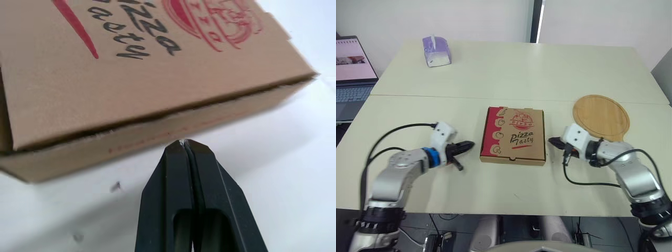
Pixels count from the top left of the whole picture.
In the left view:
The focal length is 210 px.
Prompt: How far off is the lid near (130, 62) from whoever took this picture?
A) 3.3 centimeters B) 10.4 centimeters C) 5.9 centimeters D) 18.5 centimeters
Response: B)

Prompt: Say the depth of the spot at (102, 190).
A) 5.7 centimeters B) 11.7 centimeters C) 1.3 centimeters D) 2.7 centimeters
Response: B)

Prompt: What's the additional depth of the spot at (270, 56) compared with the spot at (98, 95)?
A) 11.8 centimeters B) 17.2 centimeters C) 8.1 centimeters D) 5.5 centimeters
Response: D)

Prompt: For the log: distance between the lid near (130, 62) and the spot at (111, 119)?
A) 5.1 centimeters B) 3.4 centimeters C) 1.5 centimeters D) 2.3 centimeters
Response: B)

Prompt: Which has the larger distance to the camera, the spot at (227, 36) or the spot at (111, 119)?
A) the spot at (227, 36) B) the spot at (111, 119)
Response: A)

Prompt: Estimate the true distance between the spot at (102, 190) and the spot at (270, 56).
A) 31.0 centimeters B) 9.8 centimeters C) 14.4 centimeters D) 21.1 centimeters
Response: C)

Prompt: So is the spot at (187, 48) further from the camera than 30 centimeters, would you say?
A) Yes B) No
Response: B)

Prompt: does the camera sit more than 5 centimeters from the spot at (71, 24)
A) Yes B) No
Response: A)

